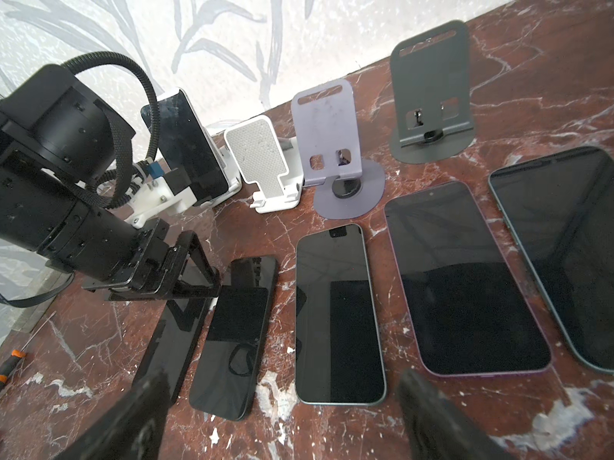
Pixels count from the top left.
fingertips to the dark phone @ (x=224, y=384), full move in tool frame pls
Give it in mm. -> Left: 50 mm; down: 140 mm; forward: 96 mm.
Is the grey phone stand @ (x=433, y=133) located on the left relative to the gripper in this image? True or false? -> False.
tell me up or down in the wrist image to point at the grey phone stand @ (x=433, y=133) -> Up.
After a 98 mm push forward along its pointing axis, is the end effector still shy of the grey phone stand @ (x=433, y=133)? True or false? -> True.
